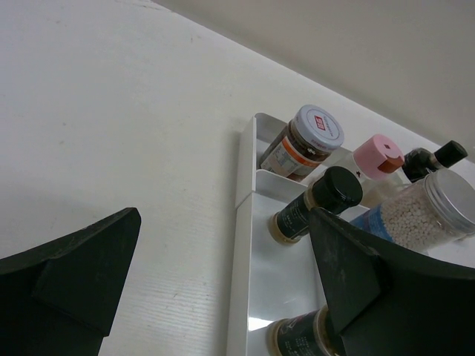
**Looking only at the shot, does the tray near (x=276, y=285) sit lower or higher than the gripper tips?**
Lower

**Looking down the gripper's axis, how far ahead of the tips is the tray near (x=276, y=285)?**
2.4 centimeters

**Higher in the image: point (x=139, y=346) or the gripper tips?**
The gripper tips

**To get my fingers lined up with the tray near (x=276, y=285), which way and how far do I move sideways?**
Right by 5.0 centimeters

